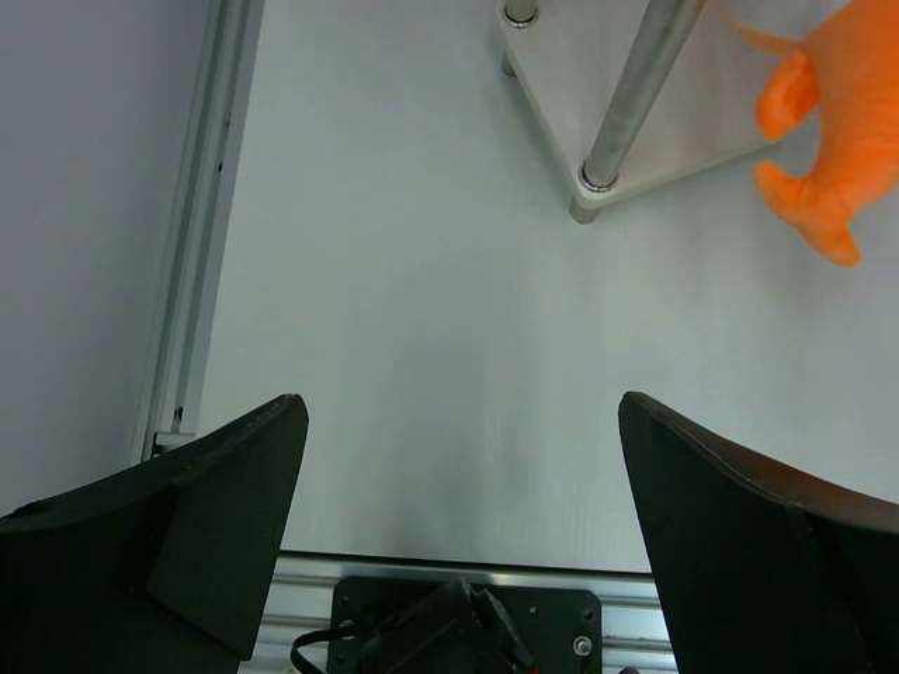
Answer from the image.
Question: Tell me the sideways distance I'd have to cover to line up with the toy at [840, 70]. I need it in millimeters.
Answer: right: 187 mm

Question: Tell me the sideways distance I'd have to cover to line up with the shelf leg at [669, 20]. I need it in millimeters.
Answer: right: 98 mm

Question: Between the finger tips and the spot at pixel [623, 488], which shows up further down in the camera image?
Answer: the spot at pixel [623, 488]

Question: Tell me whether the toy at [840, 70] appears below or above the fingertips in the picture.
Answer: above

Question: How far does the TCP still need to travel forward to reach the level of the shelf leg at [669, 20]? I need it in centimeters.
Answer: 20.1 cm

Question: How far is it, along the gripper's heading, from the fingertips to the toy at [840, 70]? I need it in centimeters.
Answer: 19.5 cm

